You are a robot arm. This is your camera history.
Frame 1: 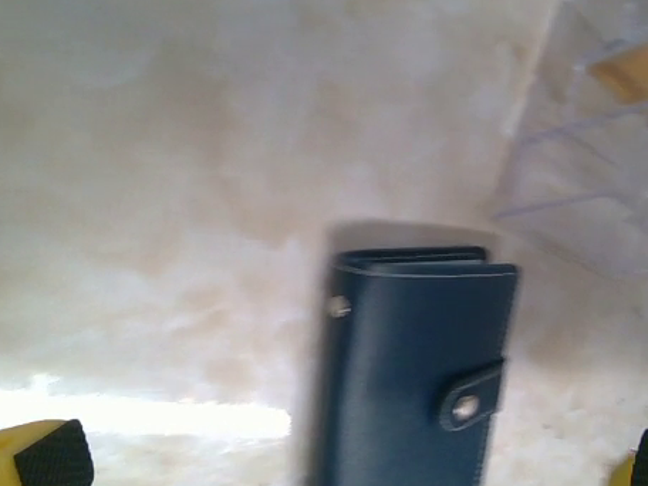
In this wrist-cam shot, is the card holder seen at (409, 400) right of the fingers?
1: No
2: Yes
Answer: 2
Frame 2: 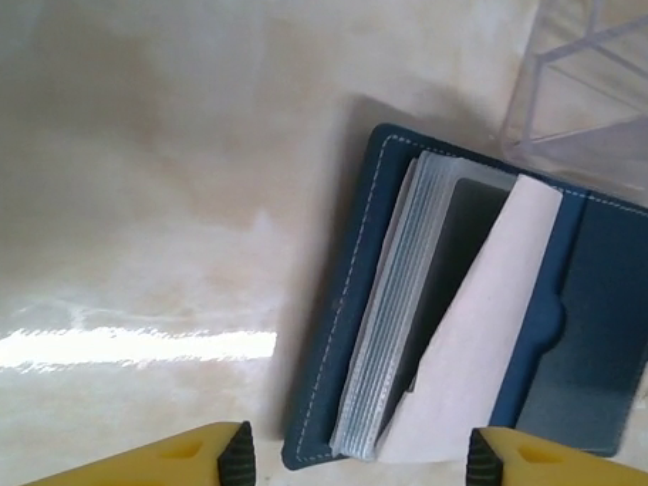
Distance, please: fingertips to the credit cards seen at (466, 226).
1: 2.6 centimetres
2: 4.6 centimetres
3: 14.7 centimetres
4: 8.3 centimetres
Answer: 4
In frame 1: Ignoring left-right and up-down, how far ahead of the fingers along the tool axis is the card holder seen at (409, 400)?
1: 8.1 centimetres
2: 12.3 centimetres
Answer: 1
